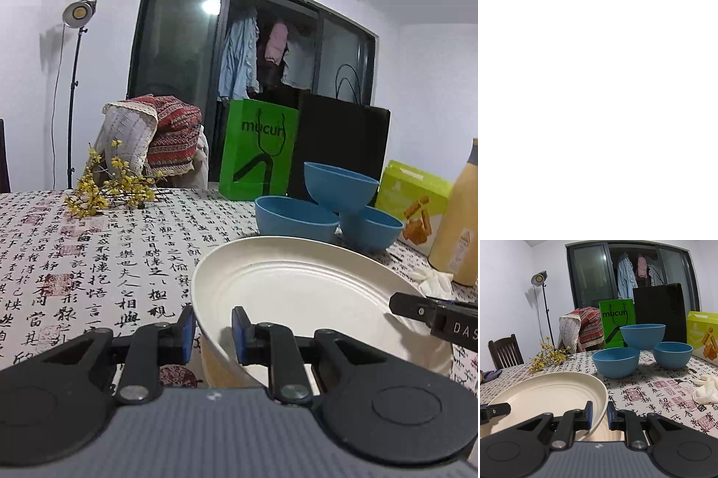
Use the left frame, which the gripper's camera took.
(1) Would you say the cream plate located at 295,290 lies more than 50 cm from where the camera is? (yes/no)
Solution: no
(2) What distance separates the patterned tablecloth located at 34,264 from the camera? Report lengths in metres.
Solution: 0.307 m, roughly.
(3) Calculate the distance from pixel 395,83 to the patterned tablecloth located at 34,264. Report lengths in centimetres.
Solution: Estimated: 346.6 cm.
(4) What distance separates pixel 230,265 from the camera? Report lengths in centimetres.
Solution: Approximately 21.5 cm.
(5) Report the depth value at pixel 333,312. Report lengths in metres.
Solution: 0.215 m or so.
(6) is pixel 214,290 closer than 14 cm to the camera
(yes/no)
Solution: no
